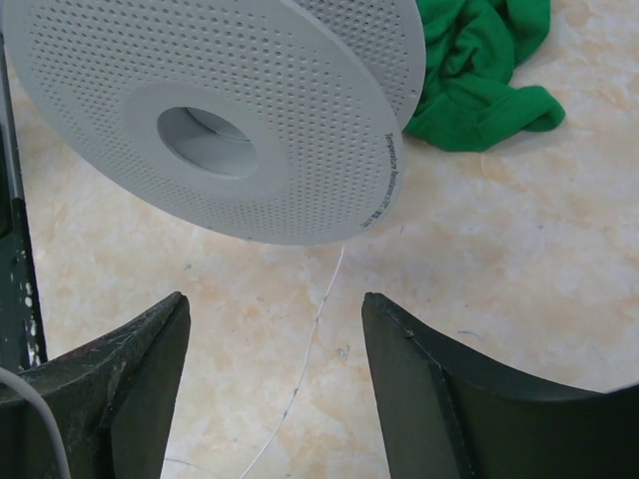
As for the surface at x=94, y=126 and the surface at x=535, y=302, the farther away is the surface at x=535, y=302.
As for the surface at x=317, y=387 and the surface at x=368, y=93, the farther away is the surface at x=317, y=387.
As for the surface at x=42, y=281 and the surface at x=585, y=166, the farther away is the surface at x=42, y=281.
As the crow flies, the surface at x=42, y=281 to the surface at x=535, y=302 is 48 centimetres.
